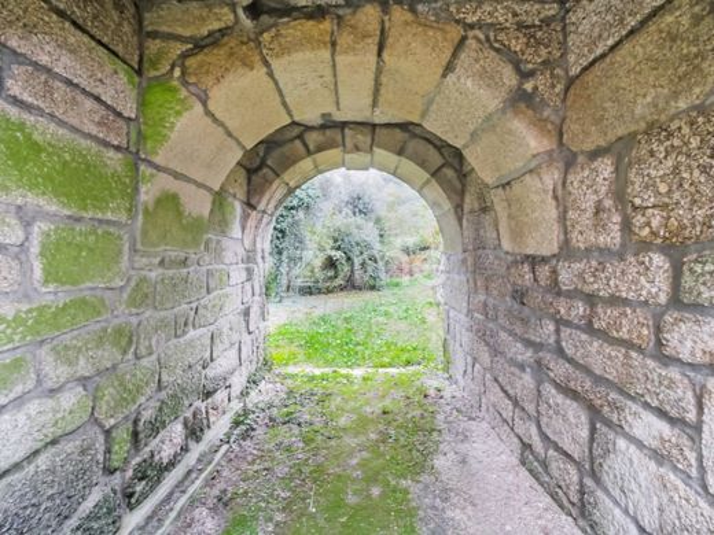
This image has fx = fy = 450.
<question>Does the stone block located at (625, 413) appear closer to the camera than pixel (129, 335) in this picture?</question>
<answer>Yes</answer>
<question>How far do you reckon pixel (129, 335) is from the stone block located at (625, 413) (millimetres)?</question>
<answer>1545 mm</answer>
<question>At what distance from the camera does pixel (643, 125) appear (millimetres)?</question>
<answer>1149 mm</answer>
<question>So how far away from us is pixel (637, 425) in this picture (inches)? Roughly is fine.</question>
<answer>46 in</answer>
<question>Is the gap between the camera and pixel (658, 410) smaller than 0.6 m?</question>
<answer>No</answer>
